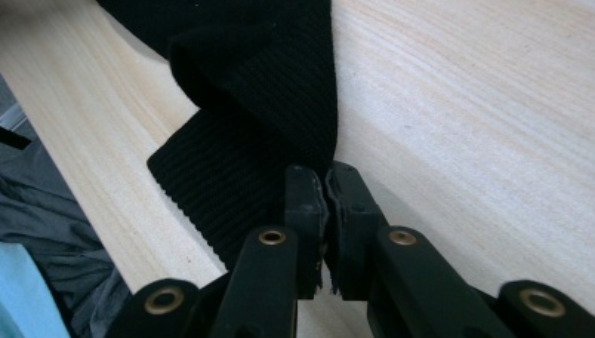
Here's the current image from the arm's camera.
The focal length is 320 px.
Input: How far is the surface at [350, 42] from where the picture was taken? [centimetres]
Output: Depth: 13.5 centimetres.
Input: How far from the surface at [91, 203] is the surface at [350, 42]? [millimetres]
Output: Around 132 millimetres.
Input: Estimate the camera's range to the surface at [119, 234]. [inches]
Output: Estimated at 5.2 inches.
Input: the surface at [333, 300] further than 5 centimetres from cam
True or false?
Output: True.
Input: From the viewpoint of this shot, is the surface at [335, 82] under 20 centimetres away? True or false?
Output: True.
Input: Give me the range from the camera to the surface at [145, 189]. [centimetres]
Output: It's roughly 13.6 centimetres from the lens.
